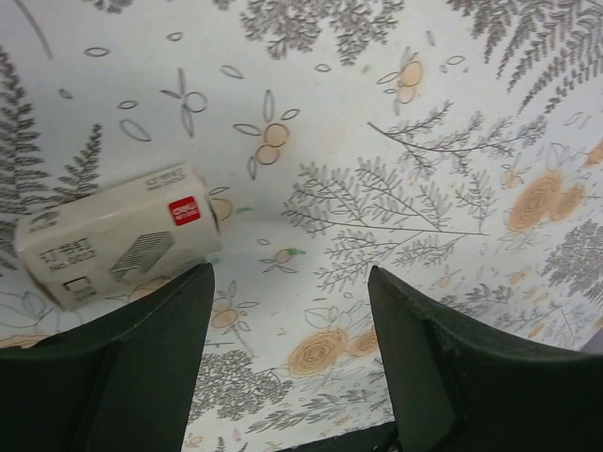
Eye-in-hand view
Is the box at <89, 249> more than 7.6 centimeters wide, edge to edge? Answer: No.
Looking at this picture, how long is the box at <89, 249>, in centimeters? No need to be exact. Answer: Estimated 6 centimeters.
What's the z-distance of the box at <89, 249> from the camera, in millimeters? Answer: About 109 millimeters from the camera.
